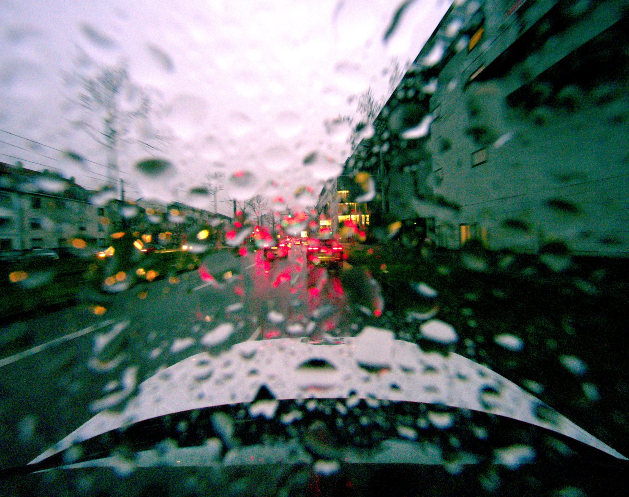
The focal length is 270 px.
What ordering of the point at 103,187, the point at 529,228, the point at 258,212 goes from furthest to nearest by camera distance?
the point at 258,212
the point at 529,228
the point at 103,187

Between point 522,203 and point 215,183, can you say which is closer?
point 522,203

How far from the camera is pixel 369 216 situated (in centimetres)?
7519

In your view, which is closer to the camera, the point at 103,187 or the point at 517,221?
the point at 103,187

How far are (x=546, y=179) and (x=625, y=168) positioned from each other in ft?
11.4

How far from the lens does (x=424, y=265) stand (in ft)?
38.6

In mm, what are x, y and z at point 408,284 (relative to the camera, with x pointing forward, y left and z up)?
(7472, -2618, -974)

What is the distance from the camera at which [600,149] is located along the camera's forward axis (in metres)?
11.4

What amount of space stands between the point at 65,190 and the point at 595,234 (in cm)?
6754

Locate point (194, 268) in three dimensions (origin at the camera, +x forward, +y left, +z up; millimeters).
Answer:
(14429, 6420, -1051)

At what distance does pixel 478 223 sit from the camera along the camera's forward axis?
19.7 m

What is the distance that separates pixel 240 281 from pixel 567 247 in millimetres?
15798

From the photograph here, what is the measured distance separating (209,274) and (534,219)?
1770 centimetres

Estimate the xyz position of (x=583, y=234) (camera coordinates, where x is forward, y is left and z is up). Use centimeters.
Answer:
(1240, -1273, 68)

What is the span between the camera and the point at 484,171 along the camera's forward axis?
736 inches

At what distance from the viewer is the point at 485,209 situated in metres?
18.9

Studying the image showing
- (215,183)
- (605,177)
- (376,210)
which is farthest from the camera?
(376,210)

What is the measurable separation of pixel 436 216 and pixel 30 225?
55.0 metres

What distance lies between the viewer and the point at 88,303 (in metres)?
6.99

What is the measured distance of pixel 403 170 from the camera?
8704mm

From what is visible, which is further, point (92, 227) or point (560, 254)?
point (92, 227)

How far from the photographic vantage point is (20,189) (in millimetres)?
37903

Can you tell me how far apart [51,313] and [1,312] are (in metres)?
0.72
